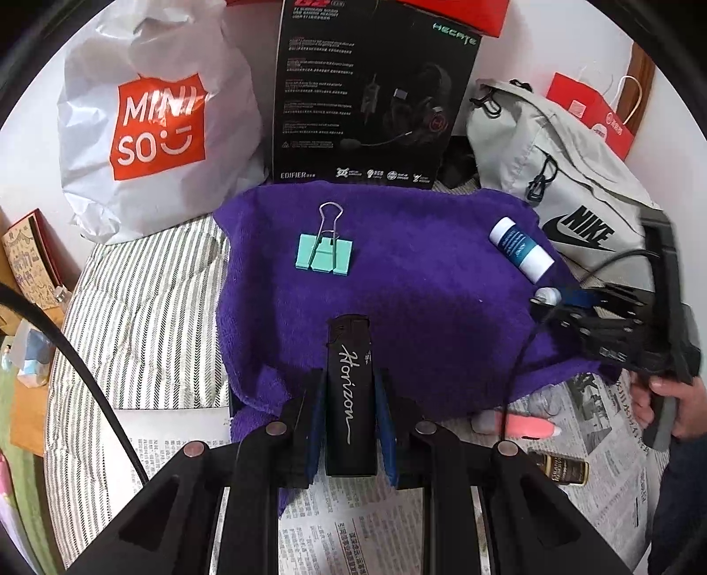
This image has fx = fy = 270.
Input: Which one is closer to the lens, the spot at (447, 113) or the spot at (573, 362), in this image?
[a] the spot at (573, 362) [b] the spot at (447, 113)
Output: [a]
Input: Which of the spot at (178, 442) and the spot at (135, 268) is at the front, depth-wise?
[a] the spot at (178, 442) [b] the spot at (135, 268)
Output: [a]
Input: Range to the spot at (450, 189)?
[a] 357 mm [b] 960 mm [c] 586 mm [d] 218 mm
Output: [a]
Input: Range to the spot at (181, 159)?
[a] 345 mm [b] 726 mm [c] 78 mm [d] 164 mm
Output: [d]
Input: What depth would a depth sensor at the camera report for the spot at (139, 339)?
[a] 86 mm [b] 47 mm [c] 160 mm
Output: [c]
